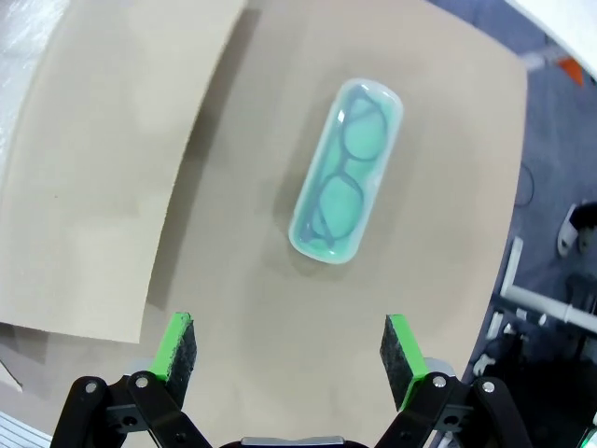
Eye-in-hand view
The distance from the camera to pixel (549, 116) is 1.36m.
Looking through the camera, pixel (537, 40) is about 1.27m away.
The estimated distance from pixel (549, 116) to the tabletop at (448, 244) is 1.69m.
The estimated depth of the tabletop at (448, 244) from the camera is 0.32m.
